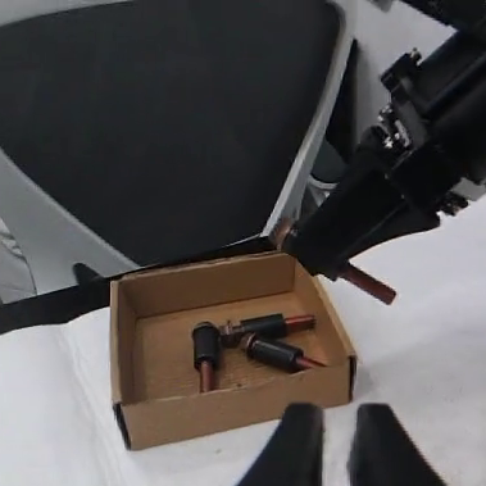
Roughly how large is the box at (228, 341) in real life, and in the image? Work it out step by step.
True size ~ 15.2 cm
Endpoints: (111, 366), (337, 319)
Size in the image = sqrt((337 - 111)**2 + (366 - 319)**2) = 231 px
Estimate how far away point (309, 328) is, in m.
0.501
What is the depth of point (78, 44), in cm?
61.8
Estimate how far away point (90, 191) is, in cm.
70.8
